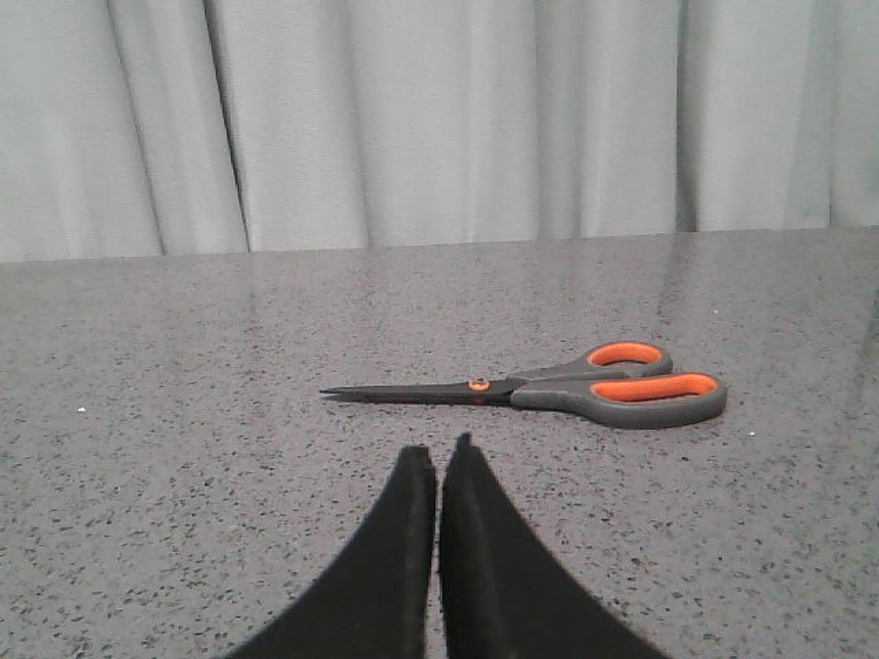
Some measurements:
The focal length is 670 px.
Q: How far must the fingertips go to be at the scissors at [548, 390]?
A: About 22.6 centimeters.
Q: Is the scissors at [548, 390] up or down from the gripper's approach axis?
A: Down.
